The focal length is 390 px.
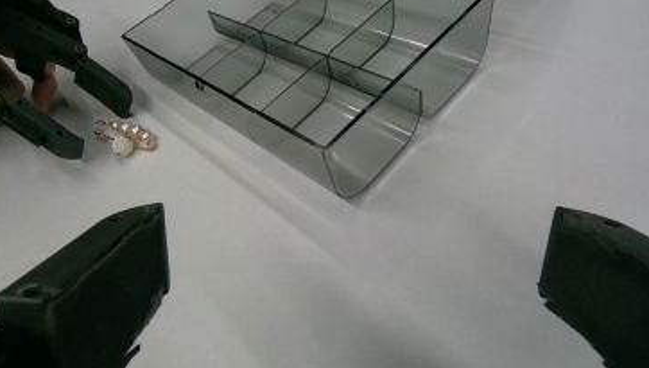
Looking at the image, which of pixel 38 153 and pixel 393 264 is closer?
pixel 393 264

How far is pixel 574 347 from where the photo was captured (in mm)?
132

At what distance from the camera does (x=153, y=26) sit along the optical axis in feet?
0.827

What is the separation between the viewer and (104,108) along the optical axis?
284 mm

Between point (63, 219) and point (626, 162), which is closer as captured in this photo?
point (626, 162)

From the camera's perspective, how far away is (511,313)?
0.466 feet

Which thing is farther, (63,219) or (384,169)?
(63,219)

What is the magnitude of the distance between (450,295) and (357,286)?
0.119 feet

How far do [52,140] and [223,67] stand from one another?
0.116 meters

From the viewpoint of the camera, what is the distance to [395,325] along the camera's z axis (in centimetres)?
14.8

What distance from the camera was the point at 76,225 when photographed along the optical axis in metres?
0.219

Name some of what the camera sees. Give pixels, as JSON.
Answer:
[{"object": "clear box", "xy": [328, 70]}]

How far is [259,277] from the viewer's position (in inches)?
6.83

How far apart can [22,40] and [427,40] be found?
254 mm

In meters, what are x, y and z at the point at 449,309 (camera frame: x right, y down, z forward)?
(0.047, 0.047, 0.148)

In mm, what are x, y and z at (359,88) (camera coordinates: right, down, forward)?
(19, -52, 214)

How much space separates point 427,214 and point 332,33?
0.156m

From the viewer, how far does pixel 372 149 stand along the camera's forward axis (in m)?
0.176
